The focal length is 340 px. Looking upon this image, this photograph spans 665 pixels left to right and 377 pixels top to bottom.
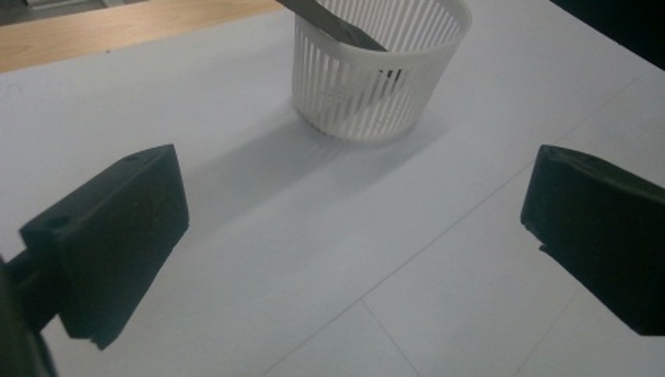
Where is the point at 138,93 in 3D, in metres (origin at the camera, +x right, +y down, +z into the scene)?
(-0.160, -0.079, 0.281)

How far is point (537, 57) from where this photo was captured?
425mm

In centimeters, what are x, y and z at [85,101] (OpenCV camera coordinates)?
(-19.4, -6.8, 26.6)

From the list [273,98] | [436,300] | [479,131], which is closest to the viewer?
[436,300]

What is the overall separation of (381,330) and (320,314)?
0.039m

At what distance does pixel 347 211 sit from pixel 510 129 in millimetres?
202

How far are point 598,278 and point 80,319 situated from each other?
0.324 ft

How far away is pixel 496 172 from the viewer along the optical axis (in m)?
0.302

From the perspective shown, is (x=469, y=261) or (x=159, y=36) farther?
(x=159, y=36)

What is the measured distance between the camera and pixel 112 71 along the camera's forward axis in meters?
0.289

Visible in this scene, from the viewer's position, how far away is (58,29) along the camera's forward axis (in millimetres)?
337

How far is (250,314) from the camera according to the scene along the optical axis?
0.200 m

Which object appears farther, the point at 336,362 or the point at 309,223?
the point at 309,223

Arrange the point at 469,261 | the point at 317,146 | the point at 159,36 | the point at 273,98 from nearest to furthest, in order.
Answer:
the point at 469,261 → the point at 317,146 → the point at 273,98 → the point at 159,36

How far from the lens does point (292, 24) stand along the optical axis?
14.72 inches

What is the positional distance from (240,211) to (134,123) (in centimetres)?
11.5

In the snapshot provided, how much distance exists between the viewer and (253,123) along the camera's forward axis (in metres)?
0.284

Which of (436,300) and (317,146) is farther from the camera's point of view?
(317,146)

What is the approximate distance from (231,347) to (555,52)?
0.506 meters

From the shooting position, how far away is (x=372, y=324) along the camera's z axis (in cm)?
20.9

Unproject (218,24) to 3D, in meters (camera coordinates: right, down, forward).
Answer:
(-0.128, -0.186, 0.385)

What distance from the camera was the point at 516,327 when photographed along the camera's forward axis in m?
0.225

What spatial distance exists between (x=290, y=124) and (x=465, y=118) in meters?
0.173
